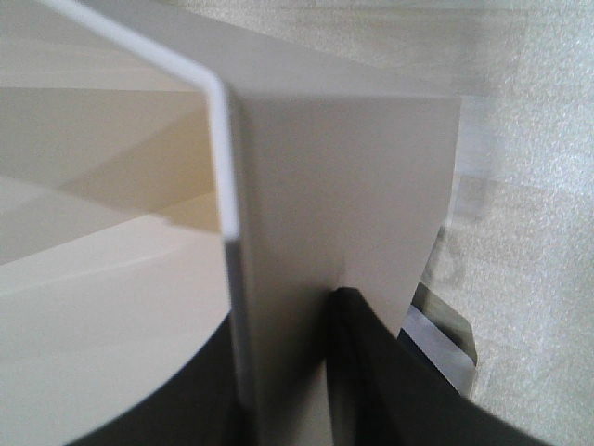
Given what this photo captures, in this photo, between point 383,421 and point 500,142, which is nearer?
point 383,421

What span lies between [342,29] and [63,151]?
54.1 centimetres

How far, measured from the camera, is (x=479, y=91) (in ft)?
2.287

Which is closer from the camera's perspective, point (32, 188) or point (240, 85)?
point (240, 85)

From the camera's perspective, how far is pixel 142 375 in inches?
11.05

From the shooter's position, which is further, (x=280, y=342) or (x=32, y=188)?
(x=32, y=188)

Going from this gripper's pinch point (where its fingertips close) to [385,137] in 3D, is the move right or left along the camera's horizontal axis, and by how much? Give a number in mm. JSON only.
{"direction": "right", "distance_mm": 30}

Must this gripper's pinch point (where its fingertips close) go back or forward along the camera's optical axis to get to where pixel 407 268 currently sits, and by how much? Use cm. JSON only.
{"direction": "forward", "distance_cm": 10.6}

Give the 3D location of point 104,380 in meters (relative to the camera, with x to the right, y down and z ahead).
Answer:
(-0.116, 0.103, 0.277)

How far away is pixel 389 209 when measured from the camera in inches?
6.62

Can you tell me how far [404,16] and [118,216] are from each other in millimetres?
545

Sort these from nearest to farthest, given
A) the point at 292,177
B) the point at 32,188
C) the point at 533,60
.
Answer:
the point at 292,177 → the point at 32,188 → the point at 533,60

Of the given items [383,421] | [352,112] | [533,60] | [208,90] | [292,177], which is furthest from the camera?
[533,60]

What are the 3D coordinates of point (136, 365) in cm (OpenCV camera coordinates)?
(-10.0, 9.8, 28.7)

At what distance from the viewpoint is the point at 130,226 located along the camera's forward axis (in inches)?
17.43

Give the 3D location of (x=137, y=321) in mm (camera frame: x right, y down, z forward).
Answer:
(-114, 80, 326)

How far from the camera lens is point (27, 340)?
11.83 inches

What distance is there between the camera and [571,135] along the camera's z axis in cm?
65.4

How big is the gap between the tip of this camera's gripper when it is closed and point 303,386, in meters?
0.016

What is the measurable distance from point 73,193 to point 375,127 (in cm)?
32.7

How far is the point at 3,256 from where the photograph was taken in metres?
0.366

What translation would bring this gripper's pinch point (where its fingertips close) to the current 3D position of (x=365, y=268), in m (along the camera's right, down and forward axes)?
(0.021, -0.010, 0.030)

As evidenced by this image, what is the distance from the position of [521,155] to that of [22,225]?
63.7 centimetres

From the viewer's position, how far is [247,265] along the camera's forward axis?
0.092 m

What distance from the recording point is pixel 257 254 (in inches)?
3.77

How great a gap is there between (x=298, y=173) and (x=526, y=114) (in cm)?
66.9

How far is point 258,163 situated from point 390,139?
0.084 m
